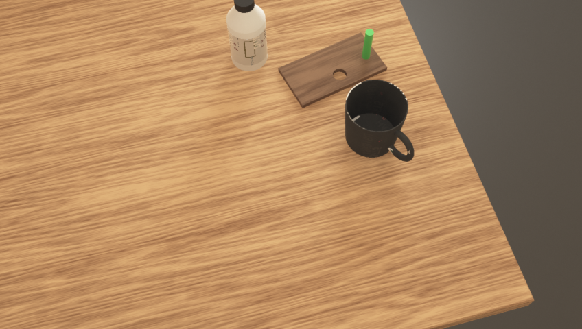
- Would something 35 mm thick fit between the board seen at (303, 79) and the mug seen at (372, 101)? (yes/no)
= yes
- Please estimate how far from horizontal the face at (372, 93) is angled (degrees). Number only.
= 86
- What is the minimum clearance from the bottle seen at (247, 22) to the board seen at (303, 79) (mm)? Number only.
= 26
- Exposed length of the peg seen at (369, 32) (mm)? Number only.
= 61
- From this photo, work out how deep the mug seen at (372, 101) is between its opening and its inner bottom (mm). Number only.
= 81
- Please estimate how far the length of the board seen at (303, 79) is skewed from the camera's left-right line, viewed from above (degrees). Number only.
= 28
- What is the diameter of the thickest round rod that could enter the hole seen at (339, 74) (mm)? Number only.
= 22
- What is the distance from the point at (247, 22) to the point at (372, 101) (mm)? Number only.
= 224
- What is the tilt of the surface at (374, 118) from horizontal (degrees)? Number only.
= 0
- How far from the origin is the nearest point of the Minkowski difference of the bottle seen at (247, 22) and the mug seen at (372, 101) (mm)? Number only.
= 170
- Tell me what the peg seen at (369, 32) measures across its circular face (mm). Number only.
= 13
